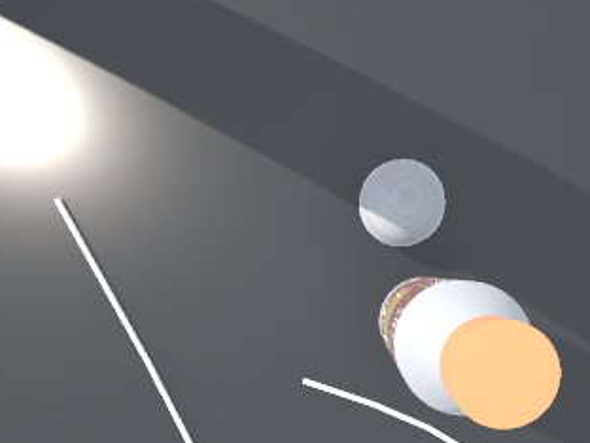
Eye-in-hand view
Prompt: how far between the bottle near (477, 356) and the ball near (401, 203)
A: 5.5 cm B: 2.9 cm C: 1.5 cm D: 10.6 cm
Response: D

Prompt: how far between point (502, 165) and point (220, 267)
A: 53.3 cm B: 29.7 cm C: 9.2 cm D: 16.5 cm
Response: D

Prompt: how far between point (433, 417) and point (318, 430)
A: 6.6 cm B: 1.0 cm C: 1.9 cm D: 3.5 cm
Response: A

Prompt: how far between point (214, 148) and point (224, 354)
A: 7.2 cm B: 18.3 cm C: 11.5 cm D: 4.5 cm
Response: C

